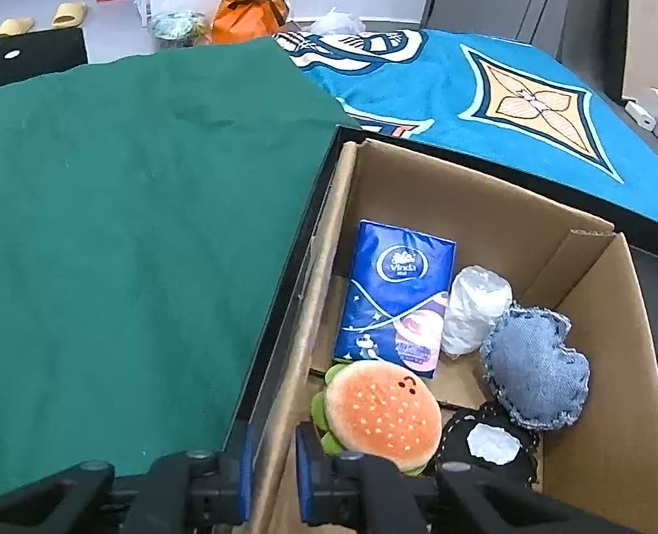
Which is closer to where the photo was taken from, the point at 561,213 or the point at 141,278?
point at 561,213

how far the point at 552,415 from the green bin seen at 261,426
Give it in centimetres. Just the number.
Green bin not visible

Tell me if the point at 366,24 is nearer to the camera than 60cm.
No

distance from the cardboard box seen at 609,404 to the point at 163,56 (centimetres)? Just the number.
45.9

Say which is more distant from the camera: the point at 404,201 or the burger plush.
point at 404,201

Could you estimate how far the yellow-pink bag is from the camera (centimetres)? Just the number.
Can't see any yellow-pink bag

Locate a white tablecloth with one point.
No white tablecloth in view

